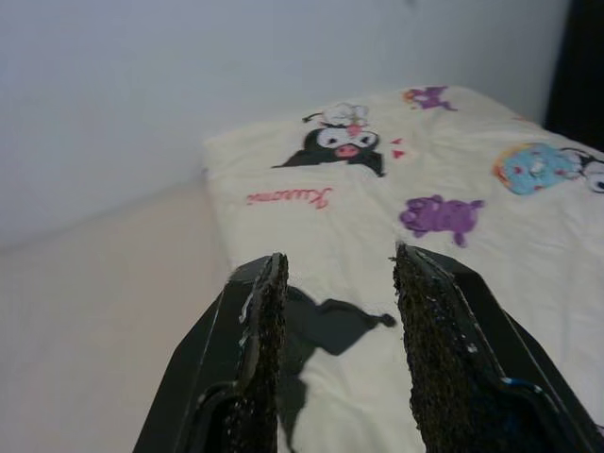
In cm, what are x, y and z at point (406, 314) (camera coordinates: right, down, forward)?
(2.7, 2.3, 10.2)

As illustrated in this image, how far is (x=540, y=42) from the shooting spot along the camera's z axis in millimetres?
991

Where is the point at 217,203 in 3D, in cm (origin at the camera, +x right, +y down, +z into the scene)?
(-15.4, -4.1, 69.8)

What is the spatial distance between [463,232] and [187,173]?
567 mm

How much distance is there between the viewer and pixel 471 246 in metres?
0.497

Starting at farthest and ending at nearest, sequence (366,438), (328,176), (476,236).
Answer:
1. (328,176)
2. (476,236)
3. (366,438)

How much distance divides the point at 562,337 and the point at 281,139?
22.98 inches

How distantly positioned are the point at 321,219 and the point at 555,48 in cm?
89.6

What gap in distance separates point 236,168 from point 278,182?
10.7 centimetres

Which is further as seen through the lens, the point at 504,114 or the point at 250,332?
the point at 504,114

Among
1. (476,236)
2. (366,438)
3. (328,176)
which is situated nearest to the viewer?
(366,438)

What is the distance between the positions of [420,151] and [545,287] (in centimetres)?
34.7

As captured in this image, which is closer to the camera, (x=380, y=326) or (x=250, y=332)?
(x=250, y=332)

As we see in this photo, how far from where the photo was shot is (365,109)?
2.704 ft

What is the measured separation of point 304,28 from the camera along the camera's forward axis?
2.525 ft

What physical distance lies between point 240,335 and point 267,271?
2.4 cm

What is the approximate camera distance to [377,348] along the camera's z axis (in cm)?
40.2

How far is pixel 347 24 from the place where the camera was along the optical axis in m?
0.791

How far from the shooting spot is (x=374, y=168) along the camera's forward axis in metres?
0.684

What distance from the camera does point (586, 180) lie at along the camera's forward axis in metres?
0.555

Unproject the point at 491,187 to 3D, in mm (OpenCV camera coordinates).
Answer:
(282, -58, 581)

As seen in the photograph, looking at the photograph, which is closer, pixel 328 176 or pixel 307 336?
pixel 307 336

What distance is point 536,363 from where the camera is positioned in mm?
62
